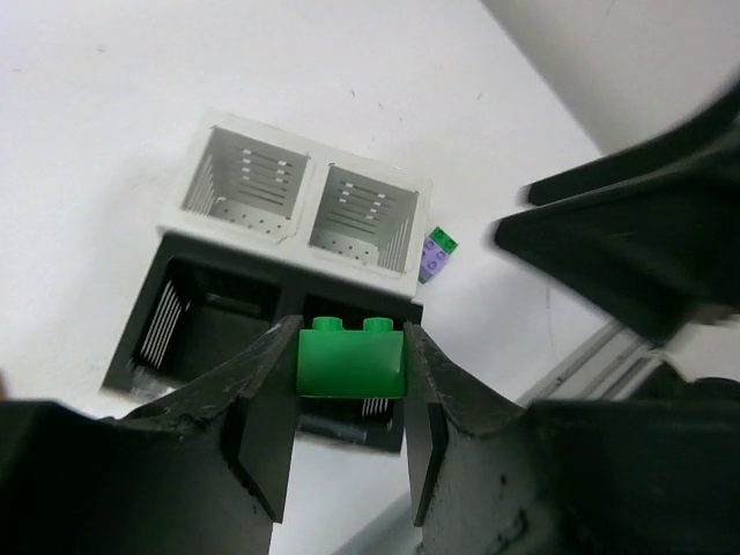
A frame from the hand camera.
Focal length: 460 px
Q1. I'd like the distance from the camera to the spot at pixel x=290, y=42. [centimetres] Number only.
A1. 55.4

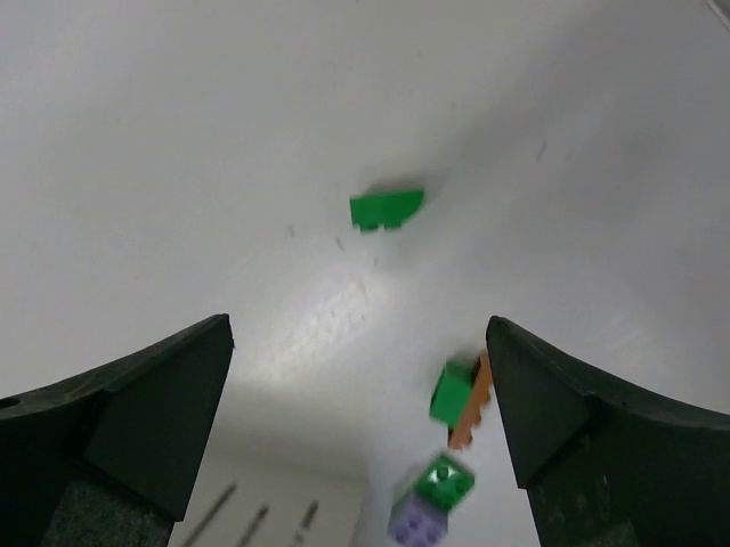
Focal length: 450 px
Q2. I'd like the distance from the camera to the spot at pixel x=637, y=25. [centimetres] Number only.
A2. 27.0

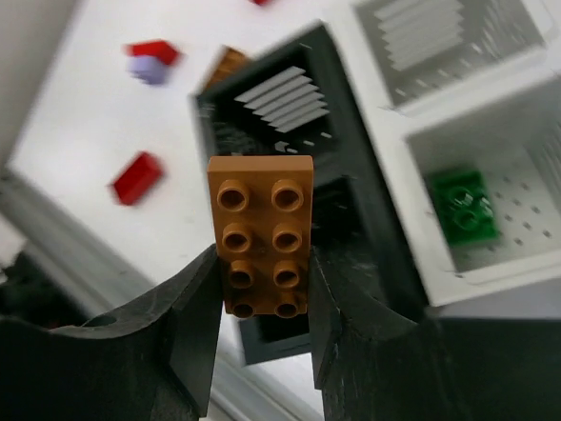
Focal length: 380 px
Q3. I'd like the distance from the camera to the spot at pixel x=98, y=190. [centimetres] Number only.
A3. 49.2

